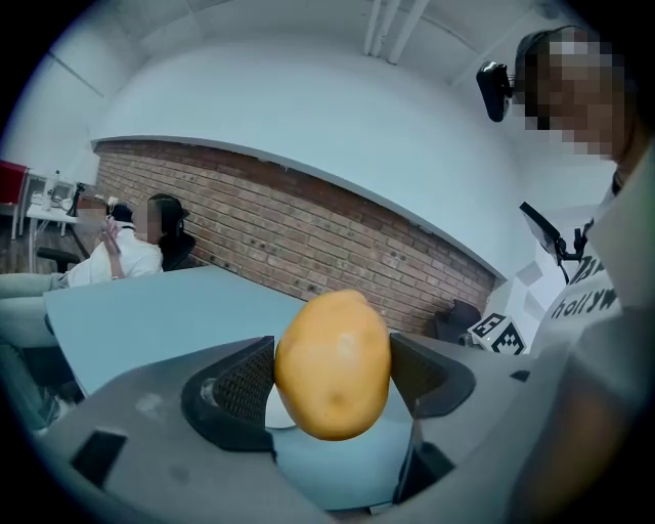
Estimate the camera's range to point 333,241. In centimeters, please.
Depth: 86.0 cm.
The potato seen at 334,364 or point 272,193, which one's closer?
The nearer one is the potato seen at 334,364.
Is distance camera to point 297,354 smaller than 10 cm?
Yes.
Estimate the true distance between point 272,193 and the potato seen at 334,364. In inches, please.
Approximately 36.6 in.
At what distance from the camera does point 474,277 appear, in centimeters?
About 98.9 cm from the camera.
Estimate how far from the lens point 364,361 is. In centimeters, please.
6.4 cm.
